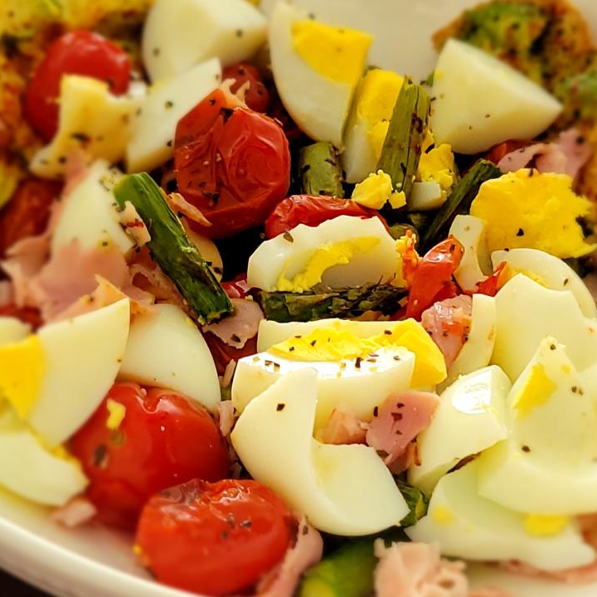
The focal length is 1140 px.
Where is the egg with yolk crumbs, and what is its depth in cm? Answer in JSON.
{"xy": [534, 213], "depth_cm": 31.7}
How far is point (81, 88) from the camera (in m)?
0.295
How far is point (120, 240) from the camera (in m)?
0.294
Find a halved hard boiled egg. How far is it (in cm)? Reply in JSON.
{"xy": [315, 463], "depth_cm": 26.1}
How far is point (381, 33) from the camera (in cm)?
38.6
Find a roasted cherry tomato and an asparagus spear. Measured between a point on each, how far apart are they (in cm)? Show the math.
Roasted cherry tomato: at (145, 449), depth: about 25.4 cm
Asparagus spear: at (174, 249), depth: about 29.9 cm
Difference across the image: about 4.7 cm
Depth difference = 29.9 - 25.4 = 4.5 cm
Distance = sqrt(difference across the image^2 + depth difference^2) = sqrt(4.7^2 + 4.5^2) = 6.5 cm
